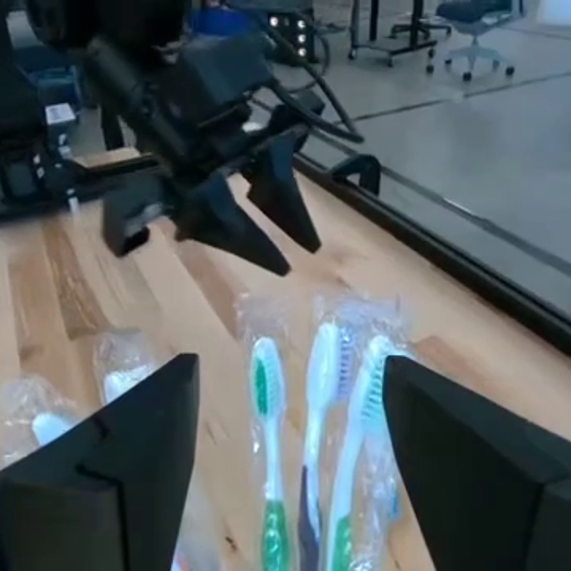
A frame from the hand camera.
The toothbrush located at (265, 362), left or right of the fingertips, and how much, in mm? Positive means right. -2
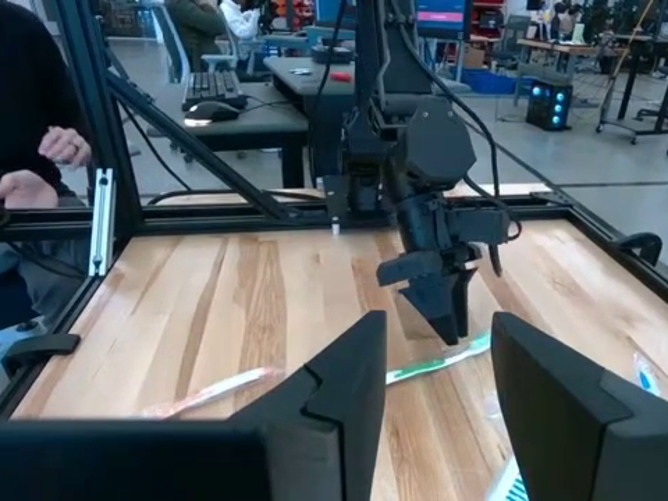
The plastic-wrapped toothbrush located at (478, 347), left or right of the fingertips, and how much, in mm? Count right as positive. +78
